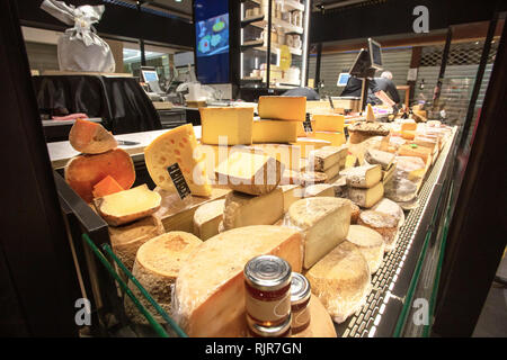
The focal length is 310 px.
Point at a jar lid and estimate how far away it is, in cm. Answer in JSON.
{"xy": [267, 272], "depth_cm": 40.8}
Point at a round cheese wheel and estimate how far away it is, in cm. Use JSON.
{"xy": [159, 270], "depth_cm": 56.1}
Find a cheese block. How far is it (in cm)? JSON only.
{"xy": [227, 278], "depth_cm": 45.5}
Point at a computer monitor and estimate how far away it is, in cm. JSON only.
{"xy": [375, 54], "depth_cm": 218.4}
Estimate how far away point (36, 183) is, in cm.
46.3
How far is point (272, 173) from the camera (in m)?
0.700
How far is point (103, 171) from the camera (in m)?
0.822
